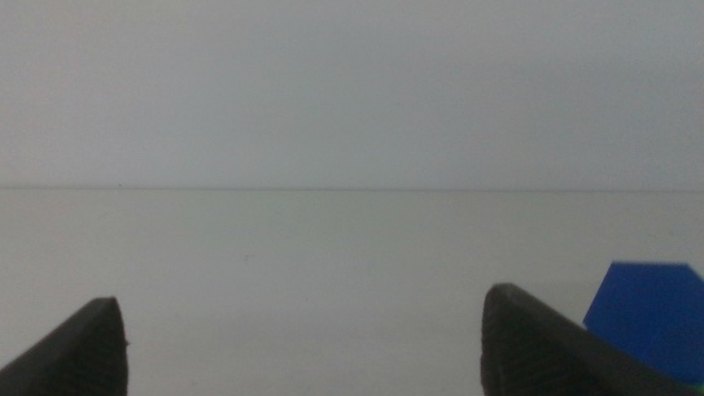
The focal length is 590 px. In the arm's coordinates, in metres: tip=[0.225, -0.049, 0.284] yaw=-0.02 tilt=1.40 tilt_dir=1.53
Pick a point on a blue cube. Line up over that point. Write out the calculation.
Blue cube: pixel (650, 318)
Going straight down, the gripper lands: below the image
Offset right in the image ≈ 0.217 m
Offset up in the image ≈ 0.159 m
Image right, in the arm's axes = (cos(yaw), sin(yaw)) = (cos(-0.02), sin(-0.02)) = (1.000, -0.020)
Image up, in the arm's axes = (-sin(yaw), cos(yaw)) = (0.020, 1.000)
Move = offset right · image right + offset up · image up = 0.217 · (1.000, -0.020) + 0.159 · (0.020, 1.000) = (0.220, 0.155) m
Target = tip + move = (0.225, -0.049) + (0.220, 0.155) = (0.445, 0.106) m
Distance to move = √(0.220² + 0.155²) = 0.269 m
Lined up to begin with (within 0.02 m)? 0.269 ≥ 0.02, so no
